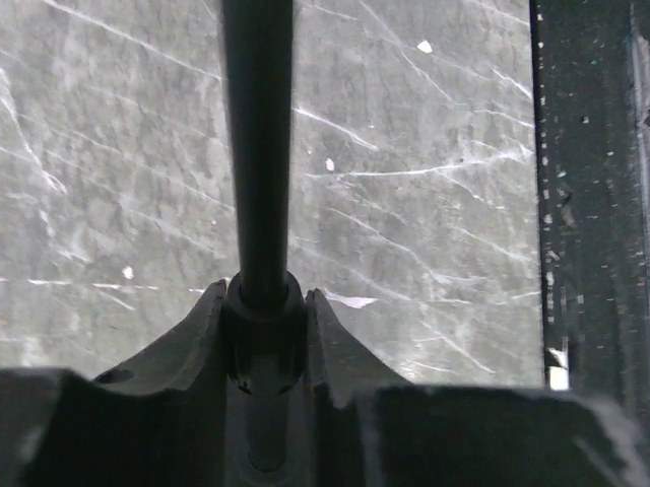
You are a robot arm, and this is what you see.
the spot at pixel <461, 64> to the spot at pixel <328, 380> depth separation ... 22.8 cm.
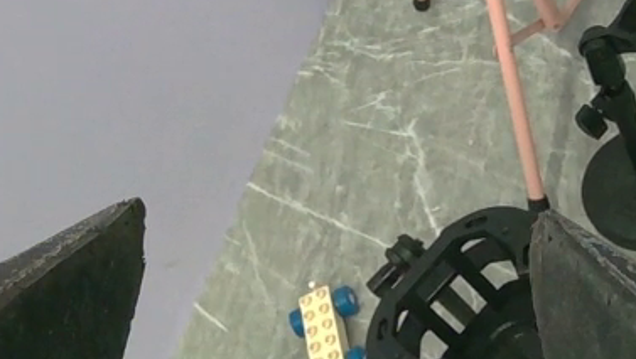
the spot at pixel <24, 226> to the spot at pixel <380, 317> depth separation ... 32.6 cm.
